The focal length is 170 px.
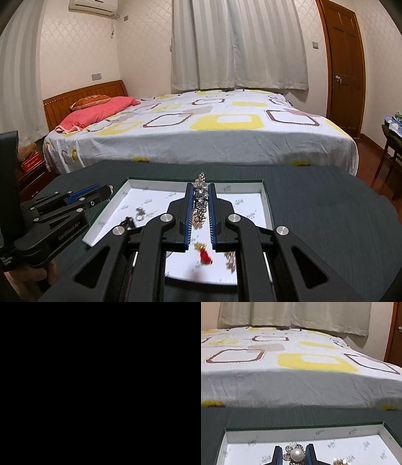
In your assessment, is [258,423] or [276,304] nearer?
[258,423]

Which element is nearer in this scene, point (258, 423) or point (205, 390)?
point (258, 423)

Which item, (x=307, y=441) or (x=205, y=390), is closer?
(x=307, y=441)

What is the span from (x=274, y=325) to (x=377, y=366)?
1313 millimetres

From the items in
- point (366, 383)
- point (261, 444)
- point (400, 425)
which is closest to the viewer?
point (261, 444)

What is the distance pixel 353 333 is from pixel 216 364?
168.6cm

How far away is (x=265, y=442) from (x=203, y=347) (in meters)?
0.752

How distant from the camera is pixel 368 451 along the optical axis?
29.1 cm

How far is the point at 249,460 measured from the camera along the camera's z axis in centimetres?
24.6

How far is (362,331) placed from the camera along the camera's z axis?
6.046ft

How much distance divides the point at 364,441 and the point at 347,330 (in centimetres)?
170.3

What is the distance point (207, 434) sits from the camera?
30.6 cm

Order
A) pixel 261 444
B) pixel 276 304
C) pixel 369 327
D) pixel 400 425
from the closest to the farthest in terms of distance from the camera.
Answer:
pixel 261 444, pixel 400 425, pixel 276 304, pixel 369 327

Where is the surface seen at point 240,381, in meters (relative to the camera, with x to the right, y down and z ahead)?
(-0.169, -0.009, 0.452)

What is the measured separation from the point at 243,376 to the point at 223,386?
64mm

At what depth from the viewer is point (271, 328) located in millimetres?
1683

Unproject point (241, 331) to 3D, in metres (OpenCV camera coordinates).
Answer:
(-0.530, -0.489, 1.408)

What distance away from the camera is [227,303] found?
153.3 cm

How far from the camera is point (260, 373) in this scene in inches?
18.07

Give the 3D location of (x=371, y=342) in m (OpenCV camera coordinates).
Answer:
(0.877, -0.540, 1.966)

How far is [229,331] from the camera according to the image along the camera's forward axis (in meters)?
1.382

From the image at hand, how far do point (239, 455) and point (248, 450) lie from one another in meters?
0.020

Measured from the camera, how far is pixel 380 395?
510mm
